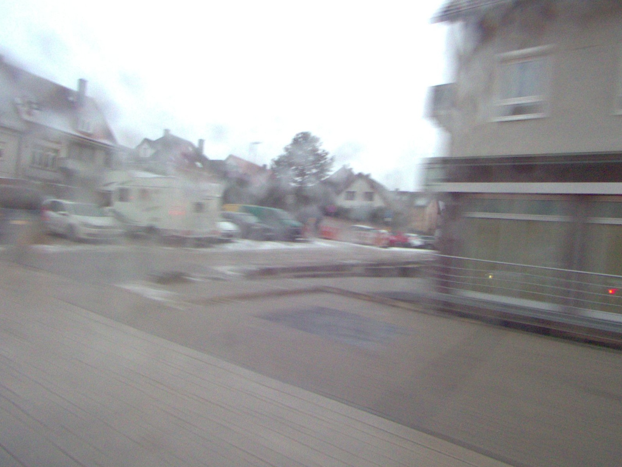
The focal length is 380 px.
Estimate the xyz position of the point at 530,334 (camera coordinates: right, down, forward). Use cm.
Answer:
(426, 190, 752)

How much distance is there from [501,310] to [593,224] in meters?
2.73

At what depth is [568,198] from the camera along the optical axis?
857cm

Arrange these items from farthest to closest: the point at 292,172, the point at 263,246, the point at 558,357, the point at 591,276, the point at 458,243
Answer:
the point at 292,172
the point at 263,246
the point at 458,243
the point at 591,276
the point at 558,357

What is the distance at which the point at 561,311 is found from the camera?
334 inches

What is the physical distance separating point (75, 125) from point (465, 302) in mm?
41200

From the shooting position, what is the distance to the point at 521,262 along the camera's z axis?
8.99 meters

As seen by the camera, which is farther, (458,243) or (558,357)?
(458,243)

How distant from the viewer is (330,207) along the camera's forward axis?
110 feet

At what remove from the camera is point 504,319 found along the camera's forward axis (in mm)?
7842

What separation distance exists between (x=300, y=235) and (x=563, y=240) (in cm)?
1676

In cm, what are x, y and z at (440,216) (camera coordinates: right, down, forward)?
(332, -42, 1001)

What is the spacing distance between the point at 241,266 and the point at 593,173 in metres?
9.12

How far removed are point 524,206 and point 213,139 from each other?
23.7ft

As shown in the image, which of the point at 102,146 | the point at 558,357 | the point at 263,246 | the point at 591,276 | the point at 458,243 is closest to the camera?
the point at 558,357

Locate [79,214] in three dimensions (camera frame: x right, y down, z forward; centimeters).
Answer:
(-862, -67, 1405)

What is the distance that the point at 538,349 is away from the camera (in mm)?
6409

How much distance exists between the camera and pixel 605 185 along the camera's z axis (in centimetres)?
807

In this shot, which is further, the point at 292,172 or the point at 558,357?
the point at 292,172

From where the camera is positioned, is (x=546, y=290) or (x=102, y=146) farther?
(x=102, y=146)

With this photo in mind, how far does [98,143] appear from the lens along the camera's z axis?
127ft

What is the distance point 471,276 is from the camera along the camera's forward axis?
378 inches

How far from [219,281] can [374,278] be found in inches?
261
